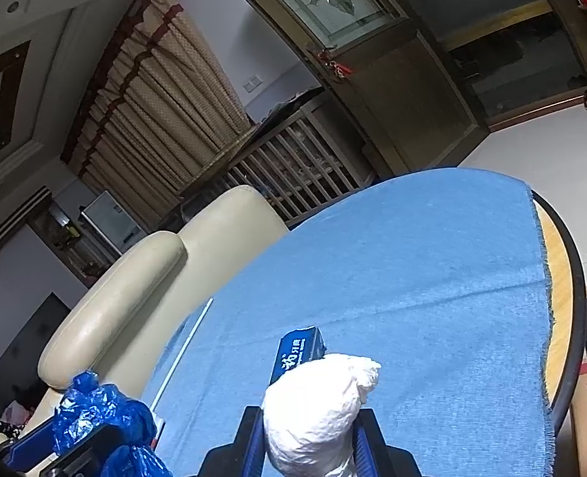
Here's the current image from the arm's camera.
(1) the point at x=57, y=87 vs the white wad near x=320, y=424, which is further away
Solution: the point at x=57, y=87
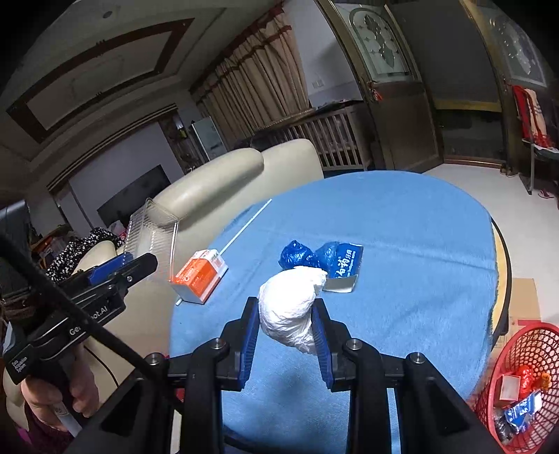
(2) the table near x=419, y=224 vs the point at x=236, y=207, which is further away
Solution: the point at x=236, y=207
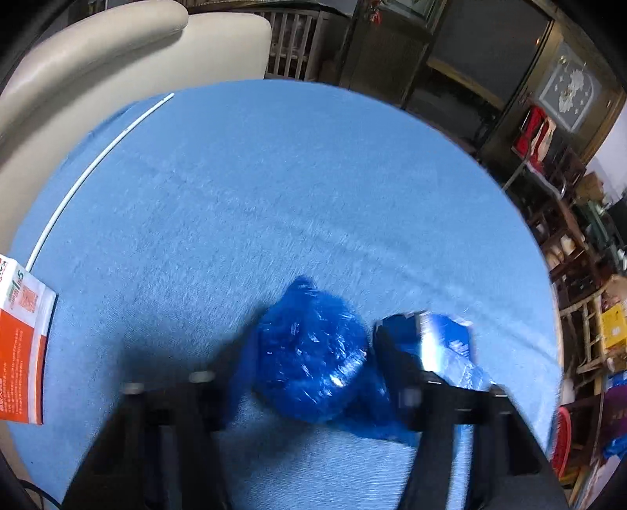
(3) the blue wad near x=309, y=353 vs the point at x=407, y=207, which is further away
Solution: the point at x=407, y=207
